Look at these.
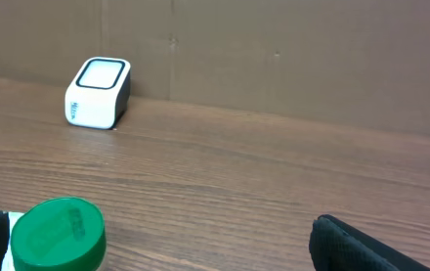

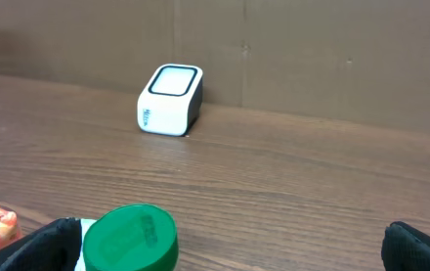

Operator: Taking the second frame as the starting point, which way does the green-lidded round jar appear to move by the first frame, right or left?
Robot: left
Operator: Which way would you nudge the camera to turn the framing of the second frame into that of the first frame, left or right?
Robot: right
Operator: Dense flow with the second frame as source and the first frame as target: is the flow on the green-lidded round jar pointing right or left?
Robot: left
